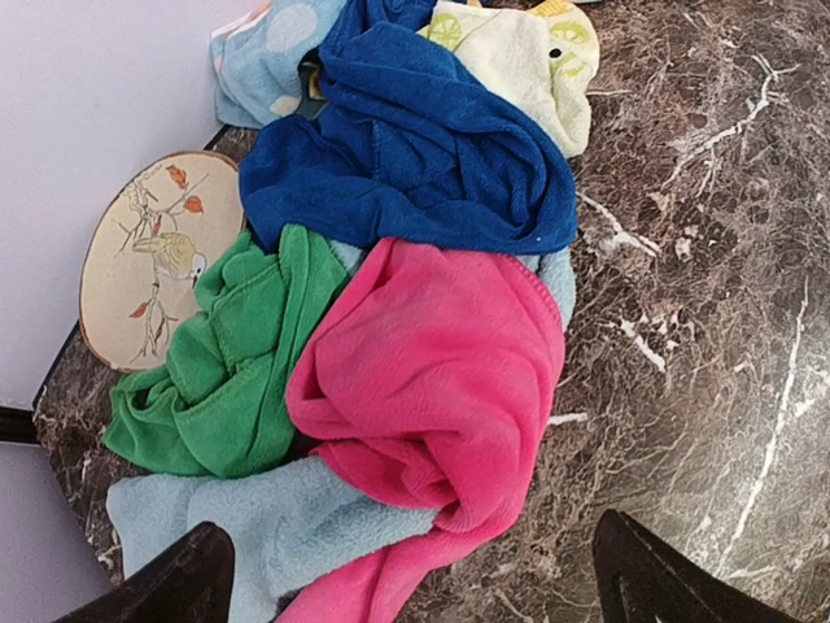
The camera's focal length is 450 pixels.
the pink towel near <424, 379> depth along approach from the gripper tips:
3.3 inches
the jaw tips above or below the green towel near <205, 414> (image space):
Below
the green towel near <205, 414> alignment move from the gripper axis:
Left by 4.5 inches; down by 2.2 inches
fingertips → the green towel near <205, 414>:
6.9 inches
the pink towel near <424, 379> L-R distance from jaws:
Right by 0.2 inches
